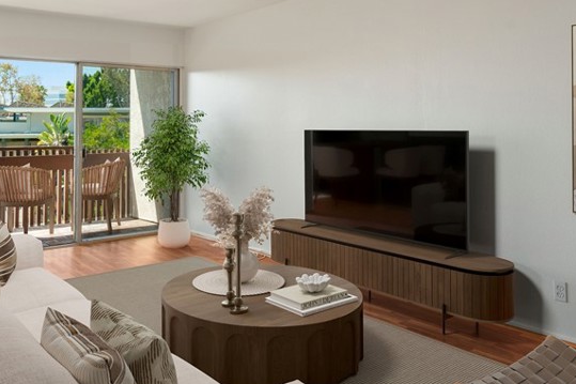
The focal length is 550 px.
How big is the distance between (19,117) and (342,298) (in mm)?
4187

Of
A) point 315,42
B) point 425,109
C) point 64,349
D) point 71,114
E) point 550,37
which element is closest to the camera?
point 64,349

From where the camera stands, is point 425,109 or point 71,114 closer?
point 425,109

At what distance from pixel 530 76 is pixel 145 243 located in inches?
166

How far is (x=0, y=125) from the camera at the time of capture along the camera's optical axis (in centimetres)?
540

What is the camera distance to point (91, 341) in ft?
5.07

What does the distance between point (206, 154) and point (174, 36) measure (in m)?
1.52

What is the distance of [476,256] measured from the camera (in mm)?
3696

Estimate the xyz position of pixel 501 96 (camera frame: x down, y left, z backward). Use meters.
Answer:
(-0.63, -1.38, -3.64)

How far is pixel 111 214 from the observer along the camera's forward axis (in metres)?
6.24

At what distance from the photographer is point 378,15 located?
4.31m

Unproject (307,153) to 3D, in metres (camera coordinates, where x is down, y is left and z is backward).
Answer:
(-0.34, -0.16, -4.76)

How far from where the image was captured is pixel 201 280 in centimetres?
324

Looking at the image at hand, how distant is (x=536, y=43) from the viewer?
342cm

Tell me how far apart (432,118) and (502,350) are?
1.59m

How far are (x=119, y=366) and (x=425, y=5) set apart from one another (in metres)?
3.41

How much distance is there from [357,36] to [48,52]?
3.24 meters

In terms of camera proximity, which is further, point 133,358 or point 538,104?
point 538,104

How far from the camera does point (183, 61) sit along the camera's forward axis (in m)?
6.55

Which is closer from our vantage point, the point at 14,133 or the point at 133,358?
the point at 133,358

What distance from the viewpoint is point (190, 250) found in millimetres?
5764

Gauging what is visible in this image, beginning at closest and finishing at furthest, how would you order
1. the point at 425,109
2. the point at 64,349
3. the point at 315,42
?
the point at 64,349 < the point at 425,109 < the point at 315,42

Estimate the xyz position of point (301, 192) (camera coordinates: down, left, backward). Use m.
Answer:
(-0.02, -0.12, -5.11)
